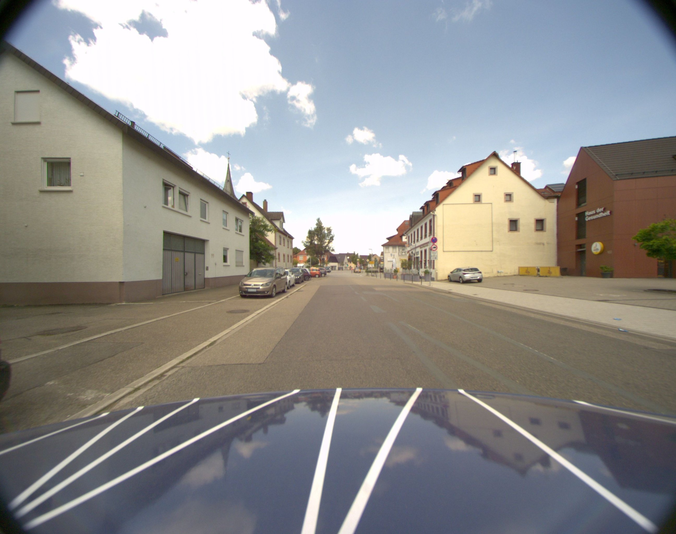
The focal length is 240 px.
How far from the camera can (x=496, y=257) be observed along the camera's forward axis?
2553 cm

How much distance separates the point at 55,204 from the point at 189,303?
640 cm

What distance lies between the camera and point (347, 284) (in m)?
24.5

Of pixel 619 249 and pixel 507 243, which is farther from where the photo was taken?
pixel 507 243

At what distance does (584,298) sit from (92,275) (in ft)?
76.0

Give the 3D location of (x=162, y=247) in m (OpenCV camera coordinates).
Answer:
(-8.88, -1.11, 11.90)

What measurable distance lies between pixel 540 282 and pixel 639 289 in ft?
19.5

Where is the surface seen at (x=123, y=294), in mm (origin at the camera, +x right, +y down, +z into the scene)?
(-8889, 1026, 9763)

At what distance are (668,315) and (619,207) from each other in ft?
49.4

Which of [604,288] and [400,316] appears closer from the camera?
[400,316]

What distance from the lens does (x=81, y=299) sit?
9668 mm

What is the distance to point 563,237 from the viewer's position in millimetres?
24240

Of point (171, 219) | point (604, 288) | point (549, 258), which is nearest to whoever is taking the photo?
point (171, 219)

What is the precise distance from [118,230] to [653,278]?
33.1m

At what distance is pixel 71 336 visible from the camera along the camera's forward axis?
566 cm

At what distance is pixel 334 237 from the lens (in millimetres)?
43536

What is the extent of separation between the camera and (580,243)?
21.7 metres

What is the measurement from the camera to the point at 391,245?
2486 inches

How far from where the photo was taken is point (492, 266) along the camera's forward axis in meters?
25.6

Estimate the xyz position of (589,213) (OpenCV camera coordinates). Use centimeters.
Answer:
(2170, -489, 2057)

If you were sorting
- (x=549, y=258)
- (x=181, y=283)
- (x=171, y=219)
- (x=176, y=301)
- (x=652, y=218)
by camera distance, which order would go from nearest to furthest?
(x=176, y=301) → (x=171, y=219) → (x=181, y=283) → (x=652, y=218) → (x=549, y=258)

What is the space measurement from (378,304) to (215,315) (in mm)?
6590

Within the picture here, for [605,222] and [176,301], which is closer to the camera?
[176,301]
